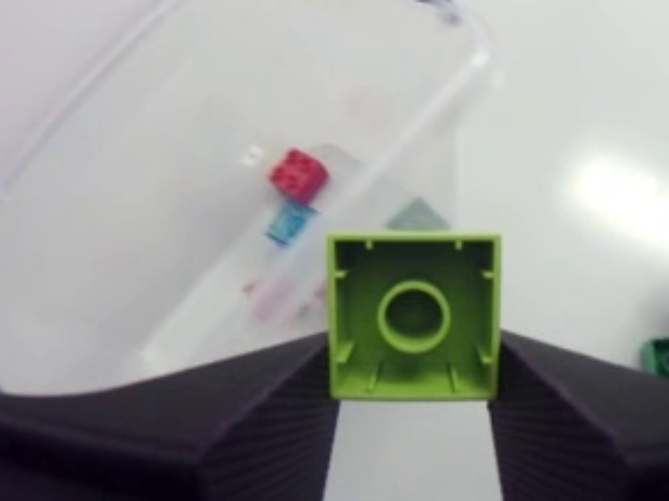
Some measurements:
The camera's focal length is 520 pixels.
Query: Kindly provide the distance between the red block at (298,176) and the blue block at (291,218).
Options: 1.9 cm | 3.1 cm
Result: 3.1 cm
